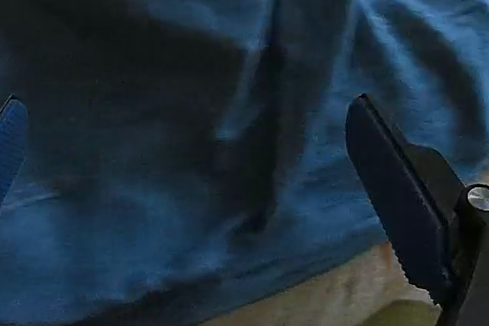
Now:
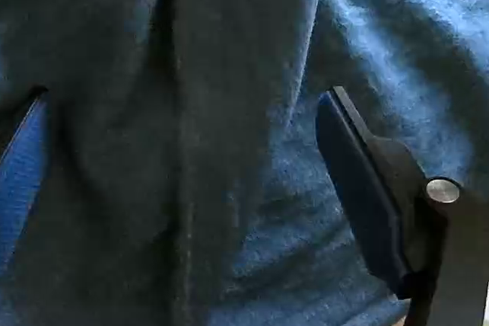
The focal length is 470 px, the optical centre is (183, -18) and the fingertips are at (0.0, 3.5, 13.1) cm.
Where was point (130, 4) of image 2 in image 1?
[245, 25]
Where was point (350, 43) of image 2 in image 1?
[372, 37]
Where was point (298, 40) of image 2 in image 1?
[340, 47]
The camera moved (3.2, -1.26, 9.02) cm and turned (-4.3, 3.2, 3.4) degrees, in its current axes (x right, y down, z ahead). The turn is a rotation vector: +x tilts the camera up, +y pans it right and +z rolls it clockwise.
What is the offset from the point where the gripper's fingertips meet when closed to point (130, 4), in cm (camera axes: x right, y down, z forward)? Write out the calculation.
Same point in image 1: (245, 25)
Lens distortion: small
With the camera's turn undone = (245, 25) rotated by (4.3, -3.2, -3.4) degrees = (220, -13)
Disparity in x = 220 - 130 = 90 px
Pixels from centre = 220 - 183 = 37 px
Depth = (focal length * move right - pixels from centre * move ahead) / disparity = (470 * 3.2 - 37 * 9.02) / 90 = (1504 - 333.74) / 90 = 1170.26 / 90 = 13.0 cm
Right of the camera = (x - centre x) * depth / focal length = (130 - 183) * 13.0 / 470 = -1.5 cm
Down from the camera = (y - centre y) * depth / focal length = (4 - (-18)) * 13.0 / 470 = 0.6 cm
Offset = (right, down, depth) - fingertips = (-1.5, 0.6, 13.0) - (0.0, 3.5, 13.1) = (-1.5, -2.9, -0.1) cm
Would the fingertips close on that exact spot? no
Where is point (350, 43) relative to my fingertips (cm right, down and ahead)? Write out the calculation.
Same point in image 1: (372, 37)
Lens distortion: noticeable, but triangulation still works here
With the camera's turn undone = (372, 37) rotated by (4.3, -3.2, -3.4) degrees = (343, -9)
Disparity in y = -9 - 43 = -52 px
Pixels from centre = -9 - (-18) = 9 px
Depth = (focal length * move down - pixels from centre * move ahead) / disparity = (470 * (-1.26) - 9 * 9.02) / (-52) = (-592.2 - 81.18) / (-52) = -673.38 / (-52) = 12.9 cm
Right of the camera ≈ 4.8 cm
Down from the camera ≈ 1.8 cm
Offset = (right, down, depth) - fingertips = (4.8, 1.8, 12.9) - (0.0, 3.5, 13.1) = (4.8, -1.7, -0.2) cm
Would the fingertips close on that exact spot? maybe
